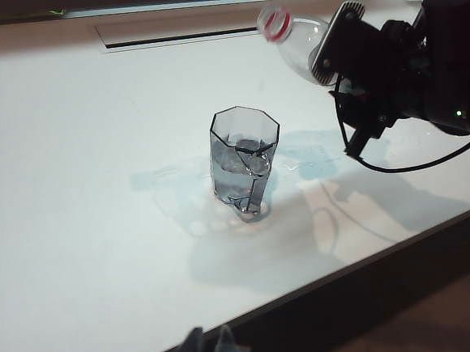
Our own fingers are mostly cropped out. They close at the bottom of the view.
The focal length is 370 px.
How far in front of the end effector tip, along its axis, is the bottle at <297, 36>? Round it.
About 35 centimetres, forward only.

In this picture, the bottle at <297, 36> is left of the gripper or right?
Looks like right.

